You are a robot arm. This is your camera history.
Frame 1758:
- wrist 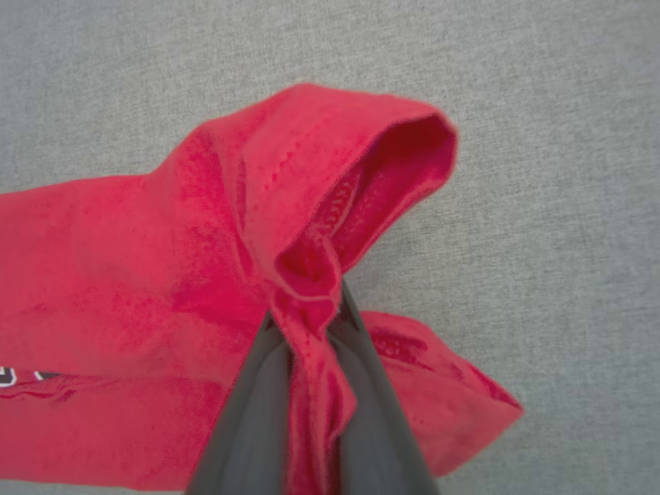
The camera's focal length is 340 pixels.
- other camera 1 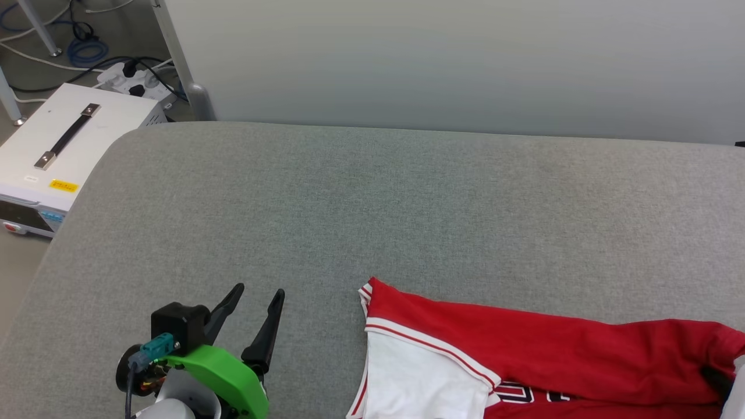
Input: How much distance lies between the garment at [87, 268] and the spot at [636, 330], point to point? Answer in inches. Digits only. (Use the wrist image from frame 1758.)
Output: 9.1
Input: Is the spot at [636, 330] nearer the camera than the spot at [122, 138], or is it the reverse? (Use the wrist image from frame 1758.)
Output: spot at [636, 330]
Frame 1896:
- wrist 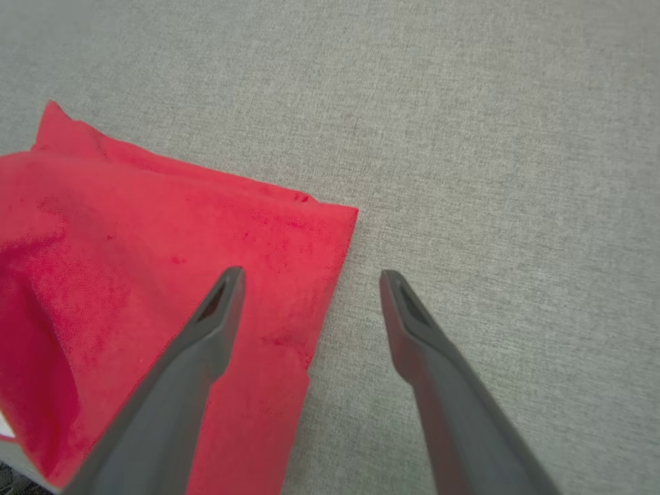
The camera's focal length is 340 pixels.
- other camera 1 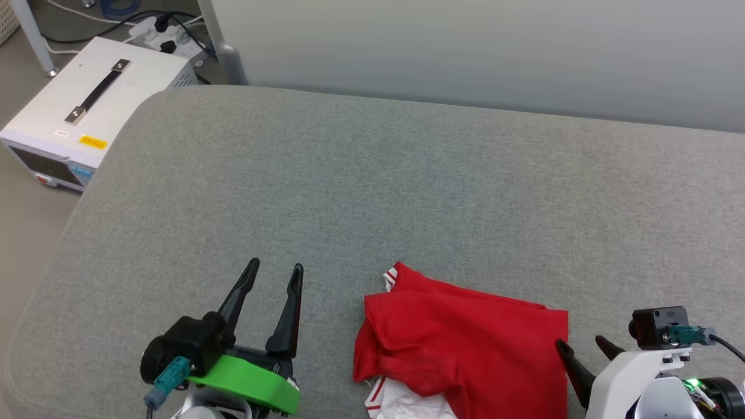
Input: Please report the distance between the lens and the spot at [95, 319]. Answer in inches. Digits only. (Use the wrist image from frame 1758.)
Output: 5.8
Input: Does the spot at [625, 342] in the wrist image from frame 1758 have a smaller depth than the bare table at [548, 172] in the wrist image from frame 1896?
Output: yes
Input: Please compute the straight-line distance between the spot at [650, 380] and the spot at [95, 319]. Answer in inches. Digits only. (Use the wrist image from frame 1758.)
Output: 9.0
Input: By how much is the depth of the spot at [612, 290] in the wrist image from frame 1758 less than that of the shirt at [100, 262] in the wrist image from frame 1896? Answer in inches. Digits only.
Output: 0.8
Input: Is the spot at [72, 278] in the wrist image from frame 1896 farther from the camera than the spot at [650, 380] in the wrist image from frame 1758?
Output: yes
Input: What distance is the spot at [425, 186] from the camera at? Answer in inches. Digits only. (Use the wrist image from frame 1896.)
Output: 6.8
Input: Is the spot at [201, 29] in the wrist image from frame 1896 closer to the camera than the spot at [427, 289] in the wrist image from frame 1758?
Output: no
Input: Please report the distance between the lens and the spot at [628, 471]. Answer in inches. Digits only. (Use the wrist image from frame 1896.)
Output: 5.3
